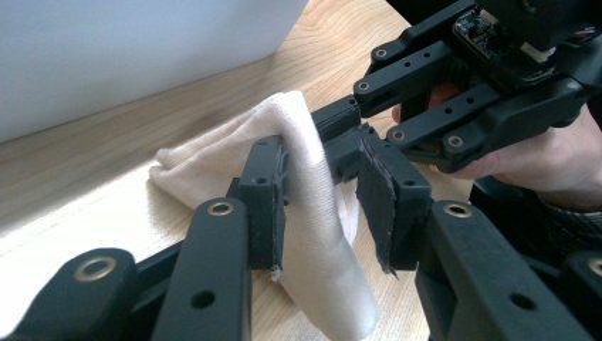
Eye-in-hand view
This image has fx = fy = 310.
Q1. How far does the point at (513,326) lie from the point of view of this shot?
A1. 4.4 centimetres

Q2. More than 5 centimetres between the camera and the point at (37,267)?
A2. Yep

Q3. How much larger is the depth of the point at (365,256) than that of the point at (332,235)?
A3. 6.8 centimetres

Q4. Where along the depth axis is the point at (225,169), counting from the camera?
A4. 11.1 centimetres

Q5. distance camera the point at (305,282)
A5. 10.5 centimetres

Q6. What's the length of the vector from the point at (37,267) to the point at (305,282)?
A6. 8.9 centimetres

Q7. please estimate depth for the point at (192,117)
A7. 16.1 centimetres

